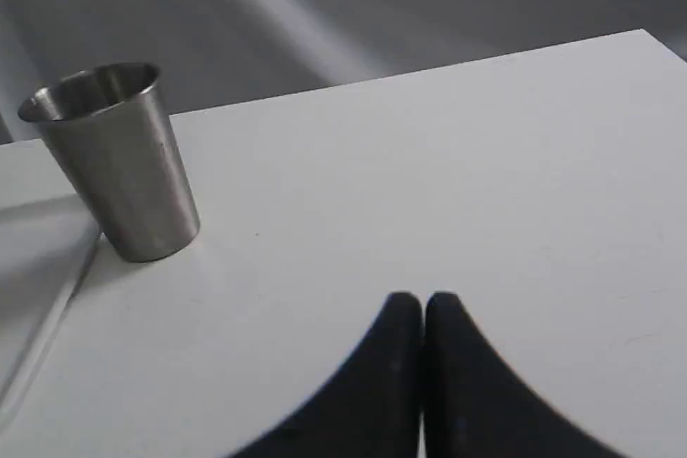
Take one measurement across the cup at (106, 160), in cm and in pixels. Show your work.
Actual span ≈ 14.4 cm
Edges: (82, 71), (134, 261)
Span in the image = √((134 − 82)² + (261 − 71)²) = 197 px
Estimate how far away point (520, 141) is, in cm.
54.4
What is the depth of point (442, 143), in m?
0.560
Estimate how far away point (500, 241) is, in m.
0.429
